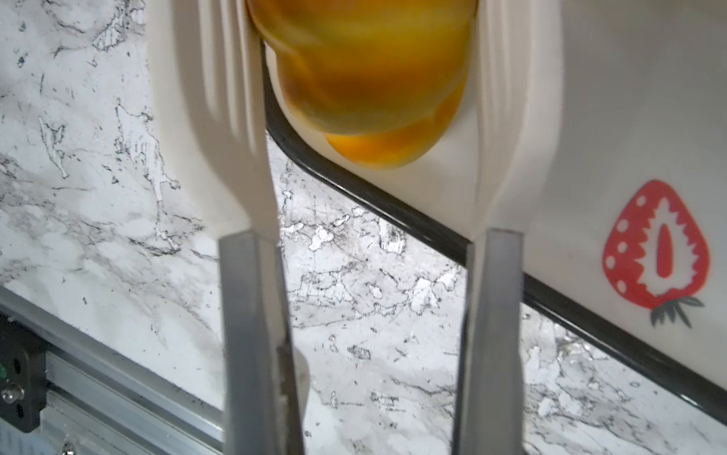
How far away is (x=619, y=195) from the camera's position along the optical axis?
127 mm

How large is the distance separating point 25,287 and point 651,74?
340 millimetres

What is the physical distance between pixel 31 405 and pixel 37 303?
68 mm

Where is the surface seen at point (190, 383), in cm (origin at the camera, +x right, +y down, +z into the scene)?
(-9.5, 8.0, 23.1)

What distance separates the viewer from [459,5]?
9.5 centimetres

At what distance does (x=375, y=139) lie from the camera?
0.393 ft

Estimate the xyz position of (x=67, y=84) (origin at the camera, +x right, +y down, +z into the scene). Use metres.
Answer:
(-0.148, -0.067, 0.203)

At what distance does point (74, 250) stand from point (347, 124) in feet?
0.674

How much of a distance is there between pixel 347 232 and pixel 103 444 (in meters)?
0.229

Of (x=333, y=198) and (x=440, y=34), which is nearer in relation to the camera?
(x=440, y=34)

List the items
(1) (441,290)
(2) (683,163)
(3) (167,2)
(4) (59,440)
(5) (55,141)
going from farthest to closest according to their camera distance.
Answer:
(4) (59,440), (5) (55,141), (1) (441,290), (2) (683,163), (3) (167,2)

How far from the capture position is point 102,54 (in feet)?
0.625

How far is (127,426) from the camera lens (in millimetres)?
262

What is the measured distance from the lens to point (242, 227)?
0.228ft

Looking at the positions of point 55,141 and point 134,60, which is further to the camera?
point 55,141

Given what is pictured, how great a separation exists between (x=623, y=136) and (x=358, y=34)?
0.295 feet

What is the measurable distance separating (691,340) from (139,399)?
0.915 ft

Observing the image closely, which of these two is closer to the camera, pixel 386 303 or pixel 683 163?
pixel 683 163

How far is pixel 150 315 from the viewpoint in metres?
0.228

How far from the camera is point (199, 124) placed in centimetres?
7.0

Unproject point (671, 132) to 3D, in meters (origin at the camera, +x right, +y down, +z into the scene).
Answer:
(0.095, -0.028, 0.117)

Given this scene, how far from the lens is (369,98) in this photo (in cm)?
10.3

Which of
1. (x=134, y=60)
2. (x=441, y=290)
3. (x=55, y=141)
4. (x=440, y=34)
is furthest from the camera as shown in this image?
(x=55, y=141)
